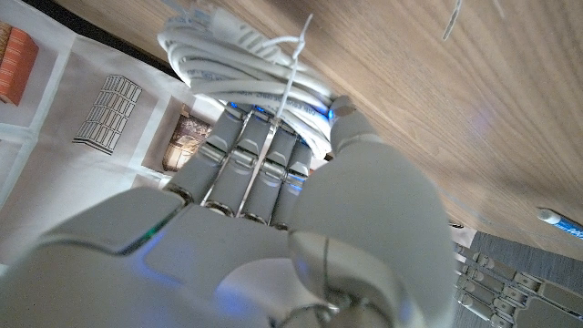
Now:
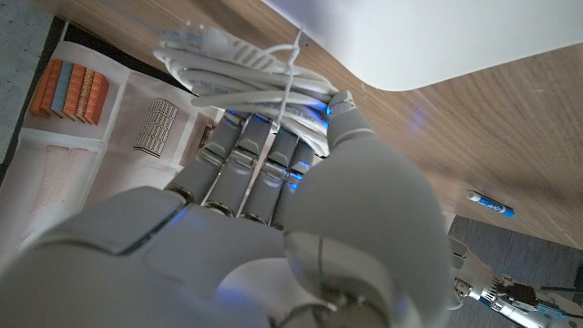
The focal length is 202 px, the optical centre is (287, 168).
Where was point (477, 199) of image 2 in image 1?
[556, 220]
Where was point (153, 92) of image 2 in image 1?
[108, 66]
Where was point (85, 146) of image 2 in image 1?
[0, 135]
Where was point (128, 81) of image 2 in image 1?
[73, 49]
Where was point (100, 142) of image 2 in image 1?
[26, 131]
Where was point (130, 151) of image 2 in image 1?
[69, 145]
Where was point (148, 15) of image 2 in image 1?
out of view
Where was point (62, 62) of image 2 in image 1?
out of view
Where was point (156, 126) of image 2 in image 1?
[109, 111]
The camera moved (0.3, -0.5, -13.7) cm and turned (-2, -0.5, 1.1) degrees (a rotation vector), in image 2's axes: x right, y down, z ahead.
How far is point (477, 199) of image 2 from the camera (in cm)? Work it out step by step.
Match in image 1: (556, 220)
Lens distortion: small
Corrected for the turn = (556, 220) rotated by (2, 0.5, -1.1) degrees = (560, 208)
Disparity in x = 560 - 477 = 83 px
Pixels from centre = 560 - 287 = 273 px
Depth = (focal length * move right - pixels from centre * move ahead) / disparity = (202 * 0.3 - 273 * (-13.7)) / 83 = (60.6 - (-3740.1)) / 83 = 3800.7 / 83 = 45.8 cm
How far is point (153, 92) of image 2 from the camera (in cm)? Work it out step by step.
Match in image 1: (108, 66)
Lens distortion: small, but non-square pixels can throw off triangulation
Depth: about 51.3 cm
